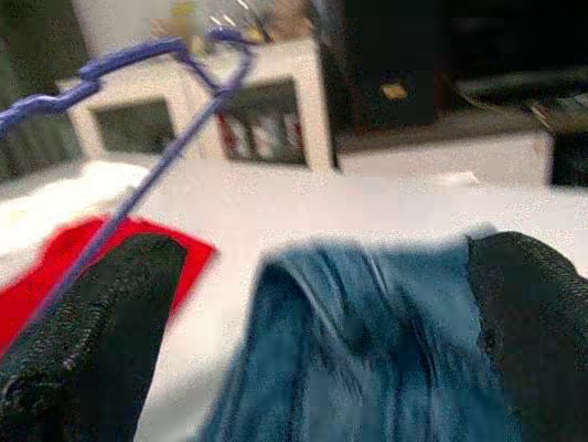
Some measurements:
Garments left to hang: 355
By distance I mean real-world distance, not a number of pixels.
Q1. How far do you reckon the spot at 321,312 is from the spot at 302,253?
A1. 3.0 centimeters.

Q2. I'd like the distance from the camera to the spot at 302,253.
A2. 22.4 centimeters.

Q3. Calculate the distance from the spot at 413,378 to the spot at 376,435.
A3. 3.2 centimeters.

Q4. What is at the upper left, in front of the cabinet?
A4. A purple hanger

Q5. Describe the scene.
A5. A white surface holds blue denim, a red cloth and some white fabric, with a purple hanger above them. Dark gripper fingers show at both sides. Behind are a white cabinet with dark panels and some dark furniture, all rather blurry.

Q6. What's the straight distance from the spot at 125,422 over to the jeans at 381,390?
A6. 16.6 centimeters.

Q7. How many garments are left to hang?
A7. 355 garments

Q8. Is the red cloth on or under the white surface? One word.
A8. On

